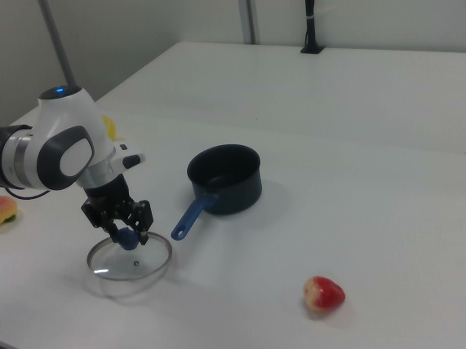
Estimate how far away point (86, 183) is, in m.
0.872
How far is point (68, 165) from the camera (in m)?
0.766
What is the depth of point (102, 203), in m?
0.907
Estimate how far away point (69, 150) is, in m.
0.763
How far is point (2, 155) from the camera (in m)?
0.766
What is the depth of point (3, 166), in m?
0.767
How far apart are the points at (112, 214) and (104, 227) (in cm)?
4.9
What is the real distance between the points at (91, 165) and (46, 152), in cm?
11.6
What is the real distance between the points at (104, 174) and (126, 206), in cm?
9.2
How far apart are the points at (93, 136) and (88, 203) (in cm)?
19.8
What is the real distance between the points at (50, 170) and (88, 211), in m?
0.244
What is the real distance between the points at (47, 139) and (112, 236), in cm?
31.7
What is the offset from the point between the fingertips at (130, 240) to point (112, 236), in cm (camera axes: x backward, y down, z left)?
1.0, -1.0, 3.6
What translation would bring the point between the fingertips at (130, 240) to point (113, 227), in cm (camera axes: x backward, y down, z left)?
0.5, -2.7, 3.4
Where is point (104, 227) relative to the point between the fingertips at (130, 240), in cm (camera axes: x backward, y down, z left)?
2.4, -3.0, 4.7
